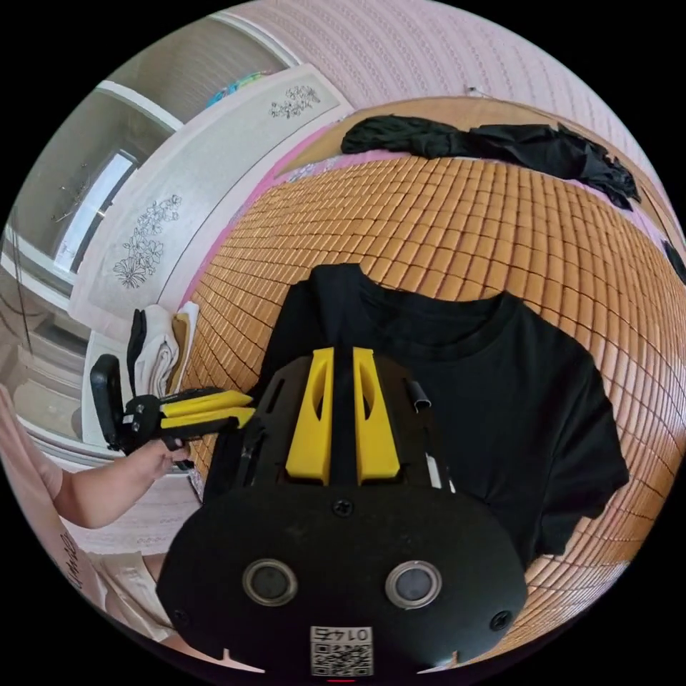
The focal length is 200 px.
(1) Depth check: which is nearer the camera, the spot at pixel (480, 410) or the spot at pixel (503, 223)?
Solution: spot at pixel (480, 410)
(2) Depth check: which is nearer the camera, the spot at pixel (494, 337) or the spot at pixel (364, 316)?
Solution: spot at pixel (494, 337)
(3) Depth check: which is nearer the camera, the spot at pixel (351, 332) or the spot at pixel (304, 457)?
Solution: spot at pixel (304, 457)
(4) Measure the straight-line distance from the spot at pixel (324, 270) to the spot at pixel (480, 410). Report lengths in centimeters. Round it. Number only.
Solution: 27
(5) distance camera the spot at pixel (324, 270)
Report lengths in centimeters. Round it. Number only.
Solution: 28
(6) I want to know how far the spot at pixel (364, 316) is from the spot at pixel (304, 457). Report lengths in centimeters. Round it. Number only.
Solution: 21
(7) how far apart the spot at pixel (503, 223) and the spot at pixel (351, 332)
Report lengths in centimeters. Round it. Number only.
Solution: 28
